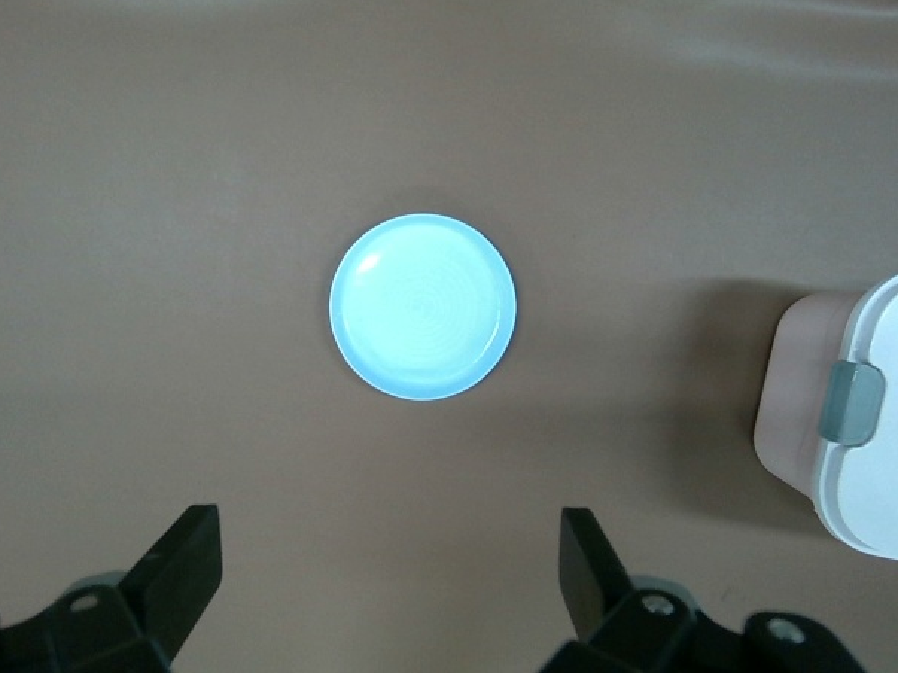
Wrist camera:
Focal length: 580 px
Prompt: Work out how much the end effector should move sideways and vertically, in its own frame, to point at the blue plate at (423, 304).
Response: right: 0.7 centimetres, up: 4.3 centimetres

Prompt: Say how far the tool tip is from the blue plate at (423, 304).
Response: 43.3 centimetres

